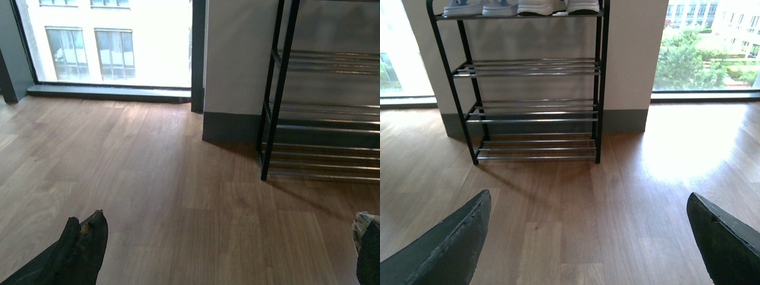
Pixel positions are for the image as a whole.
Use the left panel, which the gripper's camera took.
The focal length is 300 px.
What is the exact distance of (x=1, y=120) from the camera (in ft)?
4.340

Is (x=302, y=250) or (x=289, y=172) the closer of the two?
(x=302, y=250)

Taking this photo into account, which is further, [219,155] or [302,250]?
[219,155]

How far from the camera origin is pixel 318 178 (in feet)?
3.040

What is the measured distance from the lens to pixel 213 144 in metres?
1.110

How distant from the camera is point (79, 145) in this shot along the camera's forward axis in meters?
1.129

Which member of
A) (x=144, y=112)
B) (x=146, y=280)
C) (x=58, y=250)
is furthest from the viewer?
(x=144, y=112)

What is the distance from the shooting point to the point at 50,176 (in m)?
0.974

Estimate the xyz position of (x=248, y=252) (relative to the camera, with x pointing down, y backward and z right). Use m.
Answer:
(0.260, -0.698, 0.137)

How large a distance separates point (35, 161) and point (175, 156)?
1.567 ft

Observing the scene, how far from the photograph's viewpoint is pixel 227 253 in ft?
2.296

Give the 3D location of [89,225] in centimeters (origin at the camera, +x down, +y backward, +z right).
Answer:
(2.4, -8.6, -2.8)

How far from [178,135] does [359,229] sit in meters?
1.096

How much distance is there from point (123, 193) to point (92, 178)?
5.29 inches

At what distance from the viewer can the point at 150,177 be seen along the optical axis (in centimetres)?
95.5

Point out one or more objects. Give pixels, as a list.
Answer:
- tall window [102,28]
- rack [352,115]

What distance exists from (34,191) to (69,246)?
0.947 m

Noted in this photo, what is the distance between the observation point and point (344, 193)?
867 millimetres
